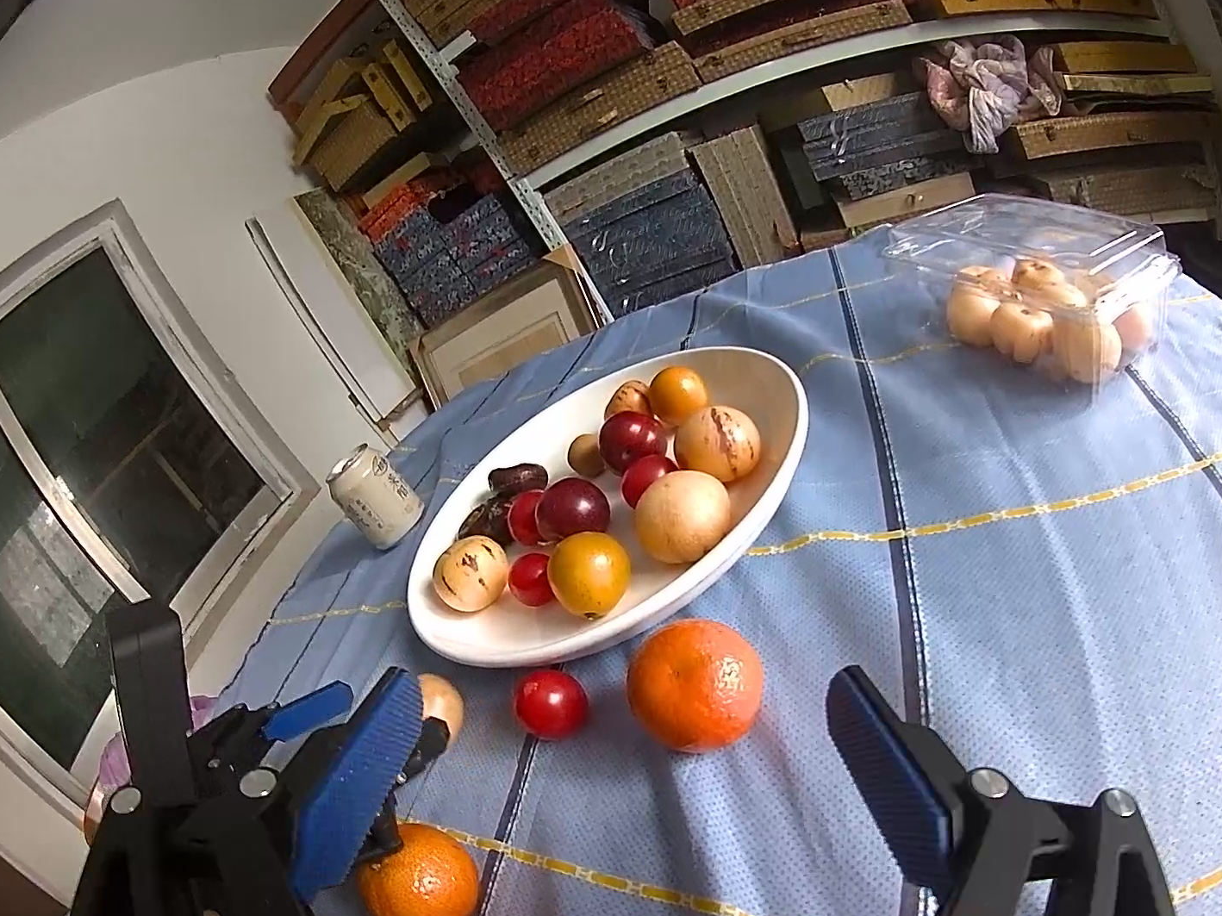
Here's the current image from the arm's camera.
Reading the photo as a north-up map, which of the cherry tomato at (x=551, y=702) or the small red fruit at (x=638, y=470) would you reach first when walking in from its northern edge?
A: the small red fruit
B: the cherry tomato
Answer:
A
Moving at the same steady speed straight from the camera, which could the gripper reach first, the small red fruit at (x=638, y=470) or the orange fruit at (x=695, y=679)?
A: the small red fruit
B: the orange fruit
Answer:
B
